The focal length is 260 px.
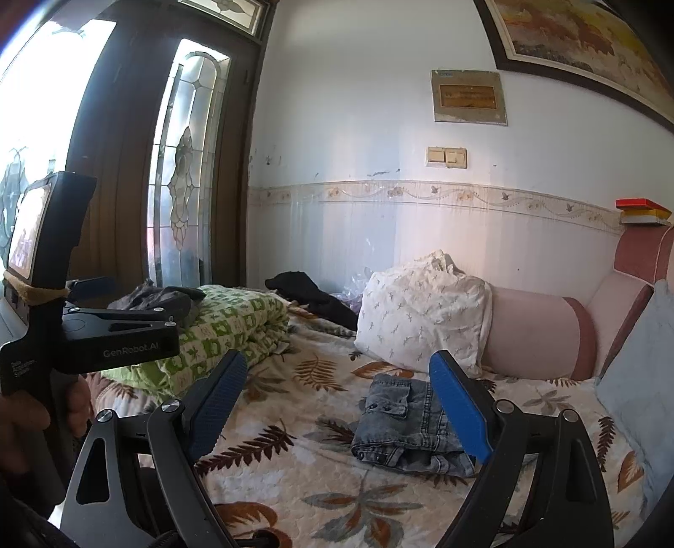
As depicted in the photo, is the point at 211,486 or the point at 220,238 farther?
the point at 220,238

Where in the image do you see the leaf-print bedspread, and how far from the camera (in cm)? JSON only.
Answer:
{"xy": [295, 464], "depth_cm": 33.0}

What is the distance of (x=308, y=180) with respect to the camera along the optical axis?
3.997 ft

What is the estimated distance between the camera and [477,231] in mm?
880

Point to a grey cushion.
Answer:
(636, 367)

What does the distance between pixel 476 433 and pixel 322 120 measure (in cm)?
136.3

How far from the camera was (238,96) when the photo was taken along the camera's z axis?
1106mm

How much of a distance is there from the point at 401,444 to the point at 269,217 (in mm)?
1295

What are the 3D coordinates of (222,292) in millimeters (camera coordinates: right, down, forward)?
(-321, 33, 689)

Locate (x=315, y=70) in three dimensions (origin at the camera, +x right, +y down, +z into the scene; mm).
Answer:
(-111, -1164, 1076)

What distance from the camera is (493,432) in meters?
0.063

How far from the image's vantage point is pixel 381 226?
1072 mm

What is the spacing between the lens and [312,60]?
107.1 cm

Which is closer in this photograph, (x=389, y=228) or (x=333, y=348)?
(x=333, y=348)

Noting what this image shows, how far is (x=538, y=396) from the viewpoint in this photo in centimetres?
46.8

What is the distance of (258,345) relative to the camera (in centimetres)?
63.8

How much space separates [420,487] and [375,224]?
975 millimetres

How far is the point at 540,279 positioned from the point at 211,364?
1.108 metres

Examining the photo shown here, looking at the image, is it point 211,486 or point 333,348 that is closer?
point 211,486
